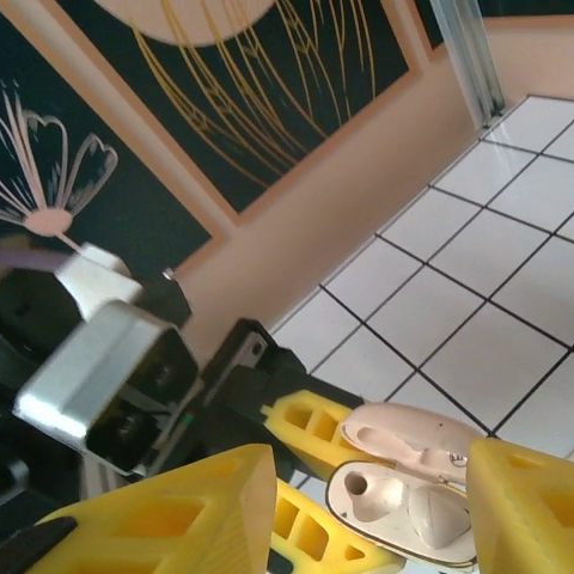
In the tool frame, the case at [389, 520] is offset from the fingertips by 0.7 centimetres to the right, 5.6 centimetres down and 3.1 centimetres forward.
Centering the tool tip on the seated earbud at [437, 517] calls for a sideways translation of 2.1 centimetres to the right.
For the arm to point straight at the seated earbud at [437, 517], its up/down shift in the gripper's own frame is 5.0 centimetres down.
The distance between the lens and the seated earbud at [437, 517] is 14.0 centimetres.
